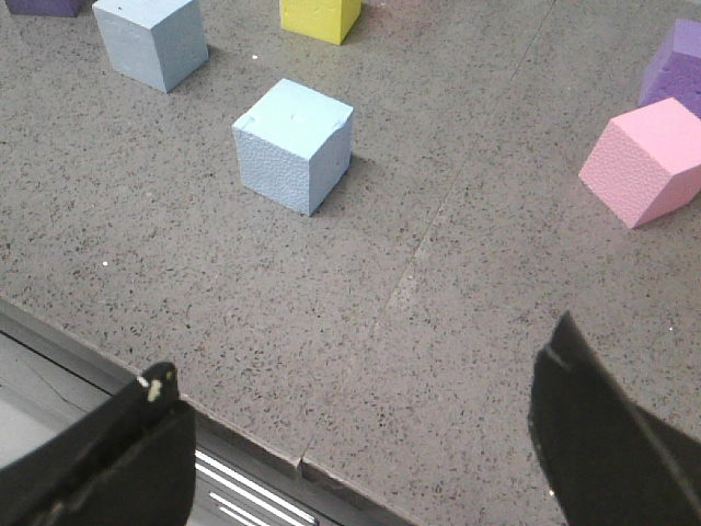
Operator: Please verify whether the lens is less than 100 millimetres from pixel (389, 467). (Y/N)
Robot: N
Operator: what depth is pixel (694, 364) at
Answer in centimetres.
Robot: Somewhere near 34.4 centimetres.
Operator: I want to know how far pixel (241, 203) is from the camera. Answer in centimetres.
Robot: Estimated at 39.7 centimetres.
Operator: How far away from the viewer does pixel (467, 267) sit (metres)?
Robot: Estimated at 0.376 metres.
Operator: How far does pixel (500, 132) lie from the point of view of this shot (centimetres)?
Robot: It's roughly 46.1 centimetres from the lens.
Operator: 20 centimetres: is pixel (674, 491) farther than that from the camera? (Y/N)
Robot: N
